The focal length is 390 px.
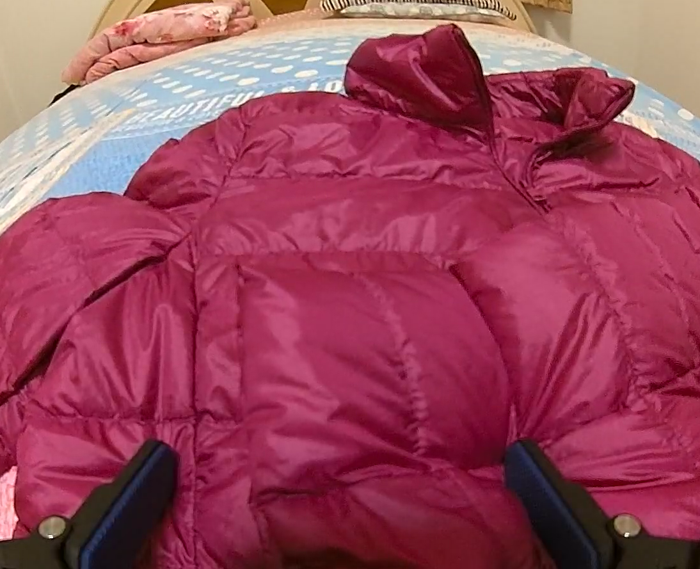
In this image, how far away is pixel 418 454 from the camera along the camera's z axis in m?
0.092

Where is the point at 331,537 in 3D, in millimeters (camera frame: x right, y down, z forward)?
(-4, 56, 74)

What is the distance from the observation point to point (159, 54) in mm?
828

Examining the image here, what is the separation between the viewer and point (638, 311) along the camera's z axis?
11.2 cm

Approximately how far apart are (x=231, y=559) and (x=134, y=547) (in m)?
0.024

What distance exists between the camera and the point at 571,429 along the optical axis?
0.319 ft

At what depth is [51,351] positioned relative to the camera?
111mm

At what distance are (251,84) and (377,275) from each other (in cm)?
39.5

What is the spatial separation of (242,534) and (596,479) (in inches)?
3.81

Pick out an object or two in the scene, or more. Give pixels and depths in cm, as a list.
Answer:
- folded pink floral cloth [155, 34]: 80.4 cm

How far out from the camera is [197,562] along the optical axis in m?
0.074

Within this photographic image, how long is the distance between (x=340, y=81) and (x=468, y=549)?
425 millimetres

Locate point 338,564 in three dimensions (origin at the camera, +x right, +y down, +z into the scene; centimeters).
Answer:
(-0.2, 6.1, 7.0)

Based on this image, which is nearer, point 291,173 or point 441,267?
point 441,267

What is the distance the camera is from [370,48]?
244 mm

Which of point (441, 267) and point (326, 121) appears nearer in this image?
point (441, 267)

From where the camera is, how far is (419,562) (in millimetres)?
69

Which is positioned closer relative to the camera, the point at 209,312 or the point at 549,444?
the point at 549,444
